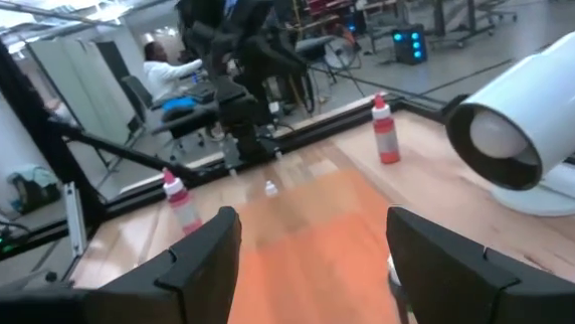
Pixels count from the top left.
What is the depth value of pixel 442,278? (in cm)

7.5

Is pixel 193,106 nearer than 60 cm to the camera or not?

no

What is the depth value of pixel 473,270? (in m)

0.065

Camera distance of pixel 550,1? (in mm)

4896

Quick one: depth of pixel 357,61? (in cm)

513.3

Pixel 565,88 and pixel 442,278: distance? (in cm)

31.8

